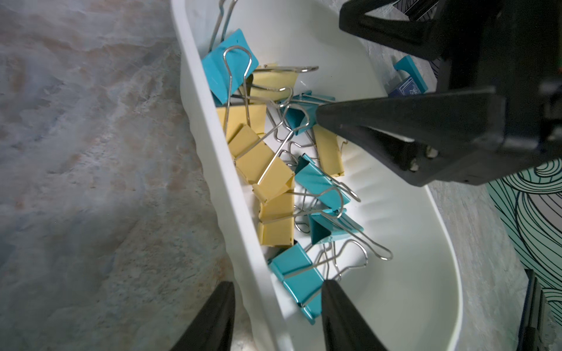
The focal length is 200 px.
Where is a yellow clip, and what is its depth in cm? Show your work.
Pixel: (326, 139)
Edges: (317, 152), (339, 148)
Apparent size = sqrt((339 - 317)^2 + (152 - 148)^2) = 22 px
Actual size ≈ 2.1 cm
Depth = focal length * actual size / apparent size = 200 * 2.1 / 22 = 19.1 cm
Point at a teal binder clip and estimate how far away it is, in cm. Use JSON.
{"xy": [311, 177], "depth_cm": 17.2}
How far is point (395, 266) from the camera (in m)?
0.169
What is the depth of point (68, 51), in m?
0.115
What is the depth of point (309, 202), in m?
0.168
